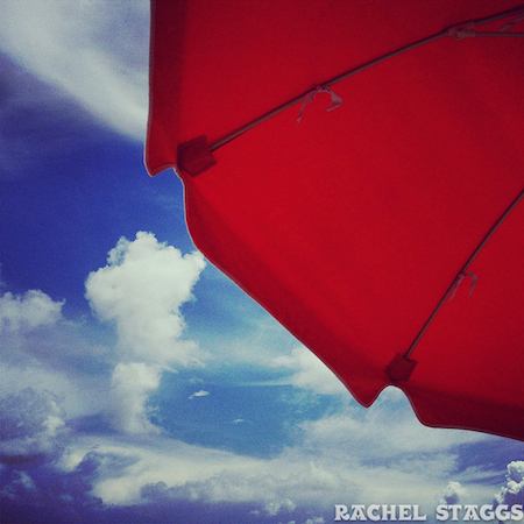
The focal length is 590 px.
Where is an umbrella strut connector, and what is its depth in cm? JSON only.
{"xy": [401, 368], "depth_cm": 117.1}
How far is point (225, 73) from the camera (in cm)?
95.2
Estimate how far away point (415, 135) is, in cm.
108.4
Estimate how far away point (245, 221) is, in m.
1.073
